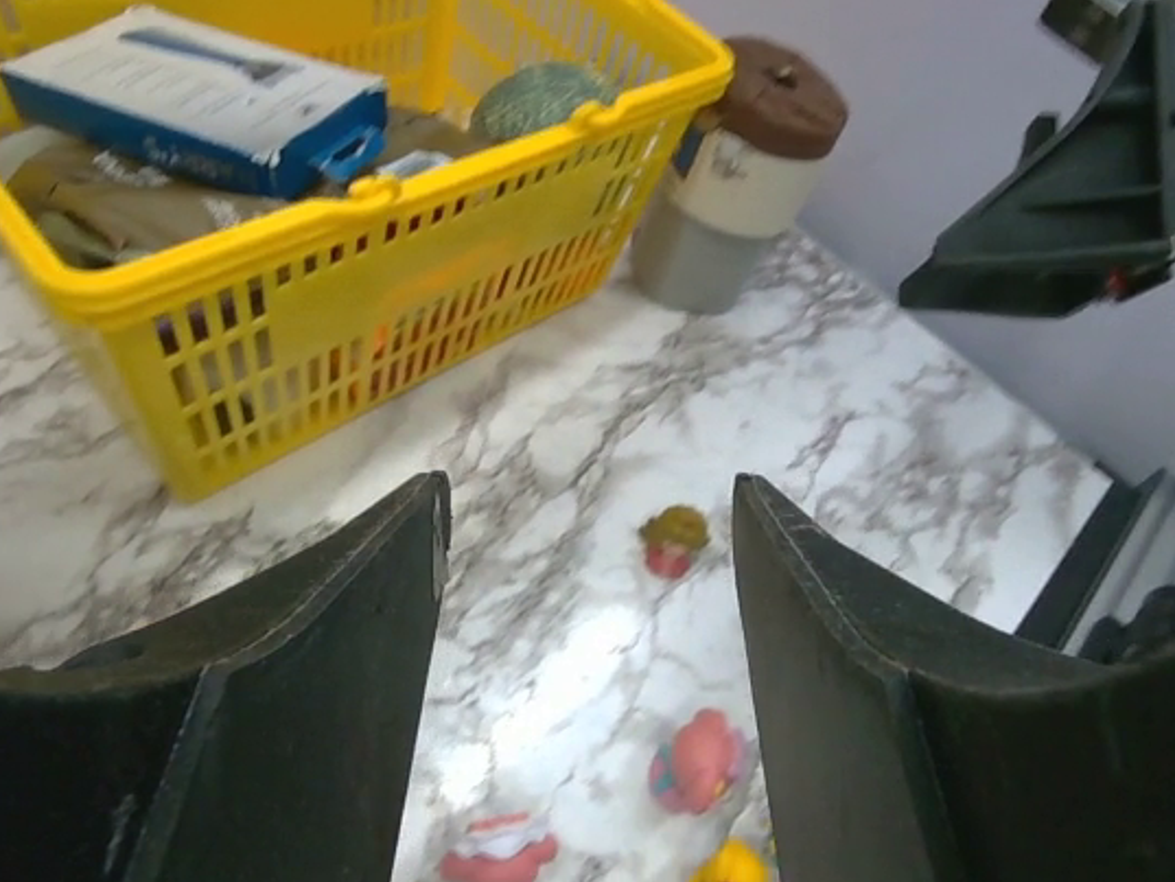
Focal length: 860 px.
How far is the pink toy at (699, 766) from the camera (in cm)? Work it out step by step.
Real size ≈ 3.9 cm
Opposite edges: (674, 741), (725, 792)
Size in the image = √((725 − 674)² + (792 − 741)²) = 72 px
Depth = focal length × real size ÷ size in the image = 860 × 3.9 ÷ 72 = 46.6 cm
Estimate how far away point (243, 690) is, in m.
0.07
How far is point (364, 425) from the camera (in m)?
0.62
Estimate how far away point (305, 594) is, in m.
0.09
